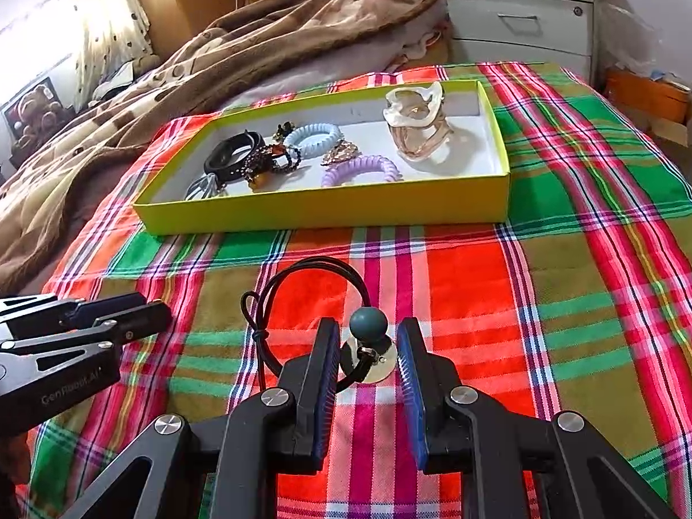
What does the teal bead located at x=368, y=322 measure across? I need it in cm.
approximately 1.3 centimetres

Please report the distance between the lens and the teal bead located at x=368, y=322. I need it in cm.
approximately 11.4 centimetres

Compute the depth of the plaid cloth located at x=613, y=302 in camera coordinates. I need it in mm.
approximately 142 millimetres

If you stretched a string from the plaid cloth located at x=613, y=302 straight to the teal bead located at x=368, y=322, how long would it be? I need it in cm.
approximately 12.6 centimetres

